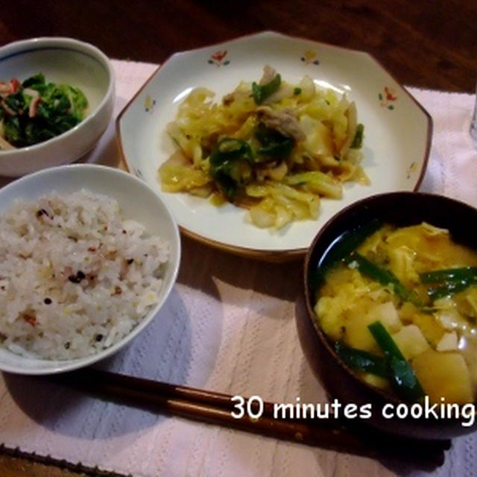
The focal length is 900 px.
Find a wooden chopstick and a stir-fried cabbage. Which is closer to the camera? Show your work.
Wooden chopstick: pixel (260, 425), depth ≈ 46.7 cm
Stir-fried cabbage: pixel (267, 148), depth ≈ 57.2 cm
Depths: 46.7 < 57.2
Answer: wooden chopstick
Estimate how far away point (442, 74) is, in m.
0.676
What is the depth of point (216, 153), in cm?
57.4
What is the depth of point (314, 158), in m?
0.585
